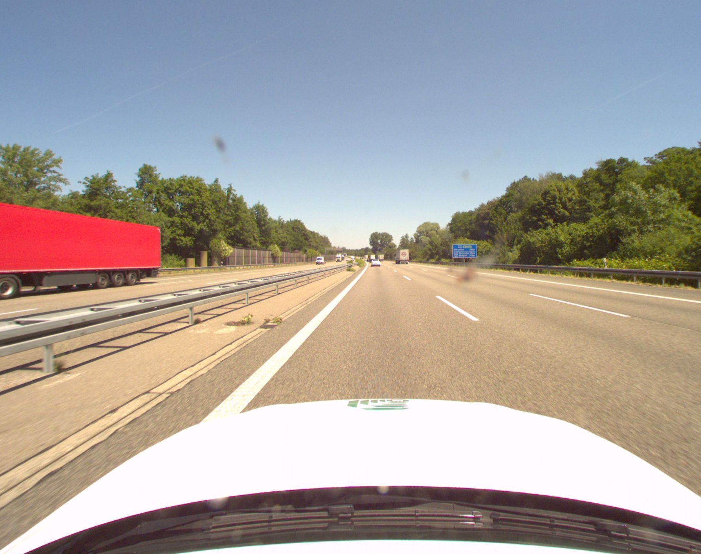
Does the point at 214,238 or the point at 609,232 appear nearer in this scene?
the point at 609,232

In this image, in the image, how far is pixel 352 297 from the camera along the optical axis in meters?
15.3

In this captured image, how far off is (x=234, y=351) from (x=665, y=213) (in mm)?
29456

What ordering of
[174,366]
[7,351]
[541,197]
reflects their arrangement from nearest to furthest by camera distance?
[7,351]
[174,366]
[541,197]

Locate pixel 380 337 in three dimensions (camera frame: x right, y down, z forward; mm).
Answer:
(607, 1148, 7402)

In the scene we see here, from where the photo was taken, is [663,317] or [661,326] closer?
[661,326]

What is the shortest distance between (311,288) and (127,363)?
14424mm

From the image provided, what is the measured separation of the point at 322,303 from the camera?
1330cm

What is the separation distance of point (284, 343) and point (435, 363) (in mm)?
2879

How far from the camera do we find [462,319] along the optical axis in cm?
914

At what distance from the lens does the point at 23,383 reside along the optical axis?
199 inches

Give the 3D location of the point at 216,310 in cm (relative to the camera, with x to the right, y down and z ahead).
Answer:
(-401, 97, 1181)

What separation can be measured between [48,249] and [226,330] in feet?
52.2

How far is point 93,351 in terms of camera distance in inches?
264

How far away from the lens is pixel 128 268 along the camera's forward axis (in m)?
25.0

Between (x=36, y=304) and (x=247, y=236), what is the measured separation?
62508mm

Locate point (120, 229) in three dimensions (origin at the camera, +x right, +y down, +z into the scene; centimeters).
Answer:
(-1409, -292, 2417)

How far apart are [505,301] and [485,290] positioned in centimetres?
431

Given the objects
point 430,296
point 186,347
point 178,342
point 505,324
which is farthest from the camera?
point 430,296

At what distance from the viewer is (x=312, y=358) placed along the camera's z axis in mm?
5992

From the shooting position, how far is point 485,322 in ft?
28.6

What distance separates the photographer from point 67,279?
66.9ft

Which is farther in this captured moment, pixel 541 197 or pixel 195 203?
pixel 541 197
